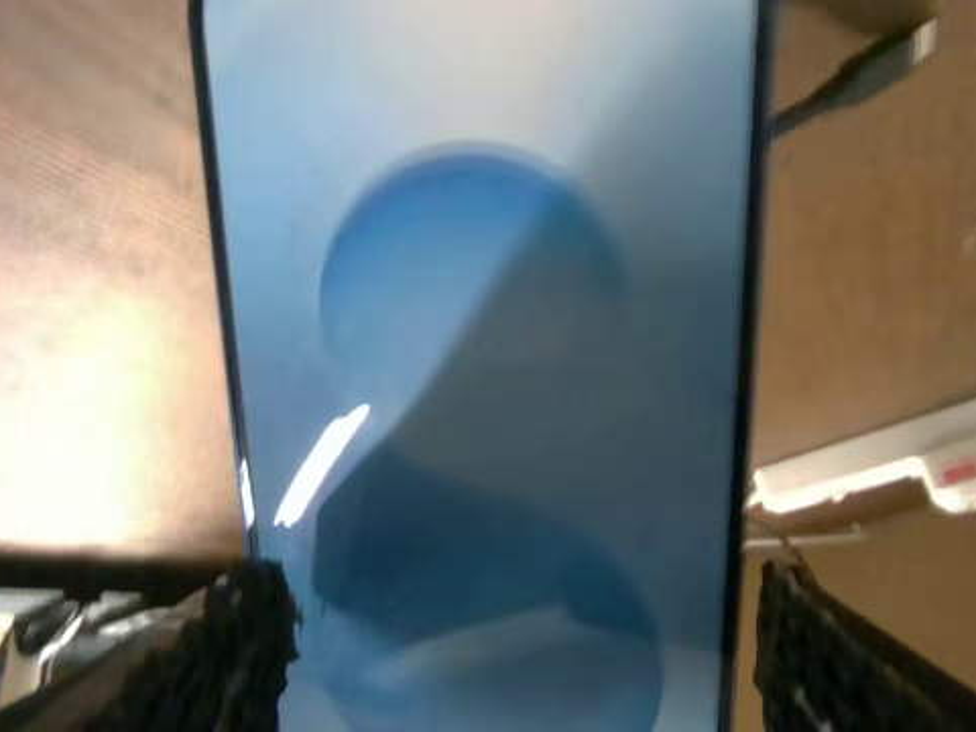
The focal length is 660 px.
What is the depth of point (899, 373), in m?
0.35
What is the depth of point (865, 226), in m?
0.22
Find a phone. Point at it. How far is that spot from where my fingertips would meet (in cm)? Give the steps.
Where the fingertips would meet: pixel (529, 601), depth: about 9.5 cm
Phone: pixel (482, 155), depth: about 6.4 cm
Forward = object depth - fingertip depth = 6.4 - 9.5 = -3.1 cm
Right of the fingertips: about -0.4 cm
Down from the fingertips: about -5.4 cm
Straight-line distance = sqrt(forward^2 + right^2 + down^2) = sqrt((-3.1)^2 + (-0.4)^2 + (-5.4)^2) = 6.2 cm
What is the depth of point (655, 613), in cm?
8.6
